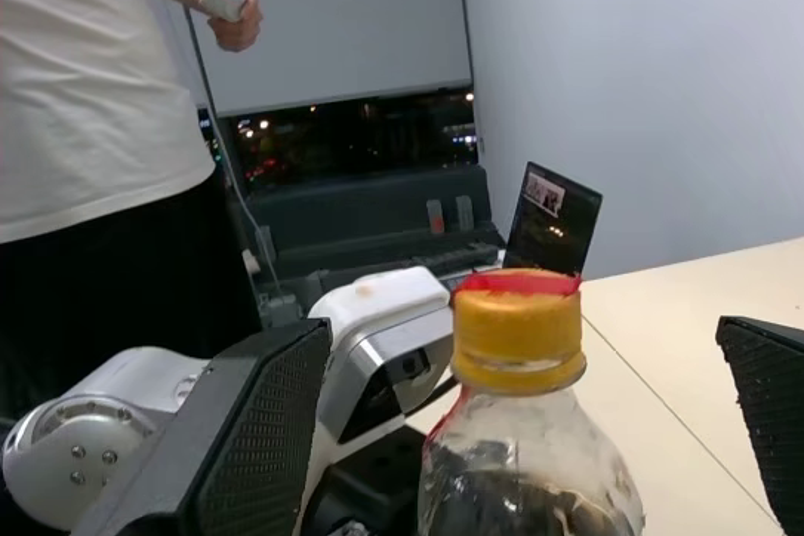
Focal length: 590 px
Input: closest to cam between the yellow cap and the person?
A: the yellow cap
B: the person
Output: A: the yellow cap
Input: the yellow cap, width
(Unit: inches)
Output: 1.0 inches
